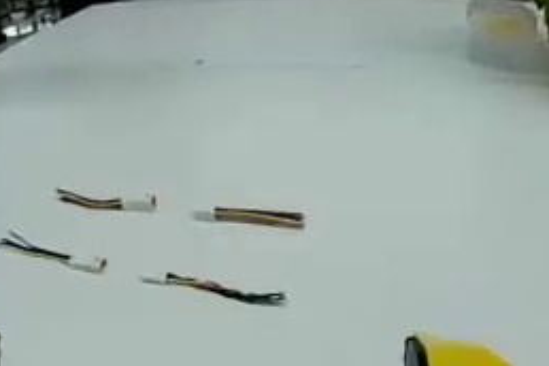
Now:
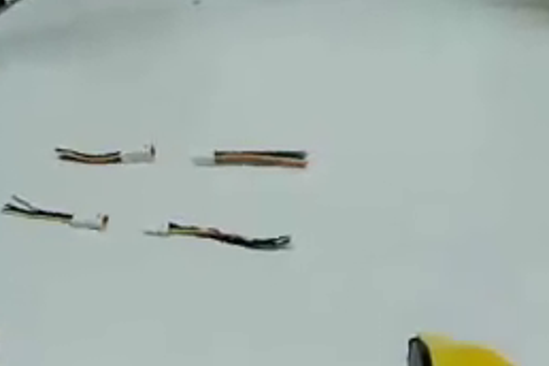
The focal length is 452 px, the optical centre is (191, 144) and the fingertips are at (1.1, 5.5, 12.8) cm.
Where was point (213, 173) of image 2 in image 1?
[212, 227]
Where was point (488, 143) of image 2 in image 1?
[478, 213]
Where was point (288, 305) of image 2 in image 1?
[280, 358]
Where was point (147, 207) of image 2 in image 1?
[146, 255]
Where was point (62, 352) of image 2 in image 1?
out of view
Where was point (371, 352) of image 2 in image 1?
out of view
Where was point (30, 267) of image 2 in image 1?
[25, 302]
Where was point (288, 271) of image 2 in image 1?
[282, 327]
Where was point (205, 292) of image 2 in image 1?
[200, 341]
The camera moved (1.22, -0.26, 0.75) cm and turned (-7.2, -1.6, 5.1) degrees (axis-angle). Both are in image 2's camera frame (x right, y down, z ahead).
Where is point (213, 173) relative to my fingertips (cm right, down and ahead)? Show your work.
In image 1: (212, 227)
Lens distortion: small
Corrected for the turn = (212, 227) rotated by (7.2, 1.6, -5.1) degrees = (229, 167)
Disparity in x = 229 - 213 = 16 px
Pixels from centre = 229 - 191 = 38 px
Depth = (focal length × move right - pixels from centre × move ahead) / disparity = (452 × 1.22 - 38 × 0.75) / 16 = (551.44 - 28.5) / 16 = 522.94 / 16 = 32.7 cm
Right of the camera = (x - centre x) × depth / focal length = (213 - 191) × 32.7 / 452 = 1.6 cm
Down from the camera = (y - centre y) × depth / focal length = (173 - 144) × 32.7 / 452 = 2.1 cm
Offset = (right, down, depth) - fingertips = (1.6, 2.1, 32.7) - (1.1, 5.5, 12.8) = (0.5, -3.4, 19.9) cm
Would closing now pinch that exact spot? no
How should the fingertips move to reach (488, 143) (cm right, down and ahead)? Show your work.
In image 1: (478, 213)
Lens distortion: too large to triangulate
Estimated depth ≈ 27.3 cm
Right of the camera ≈ 21.3 cm
Down from the camera ≈ -0.1 cm
Offset = (right, down, depth) - fingertips = (21.3, -0.1, 27.3) - (1.1, 5.5, 12.8) = (20.2, -5.6, 14.5) cm
Would closing now pinch that exact spot? no
